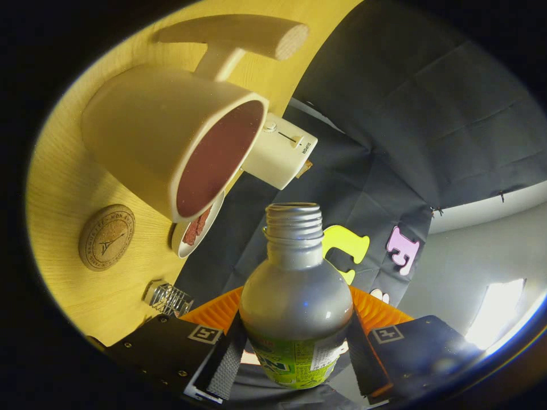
Ranking the white box-shaped appliance near (x=281, y=151) and pixel (x=215, y=225) by depth, the farther comes out as pixel (x=215, y=225).
The small dish near (x=198, y=228) is at a depth of 14.6 in.
Measured point to point, the white box-shaped appliance near (x=281, y=151) and the bottle near (x=296, y=296) are 14.0 in apart.
The bottle near (x=296, y=296) is at a depth of 2.9 in.
As far as I can tell, pixel (x=436, y=118) is 19.3 in from the camera.
The camera's distance to pixel (x=372, y=138) comes out to 31.3 in.
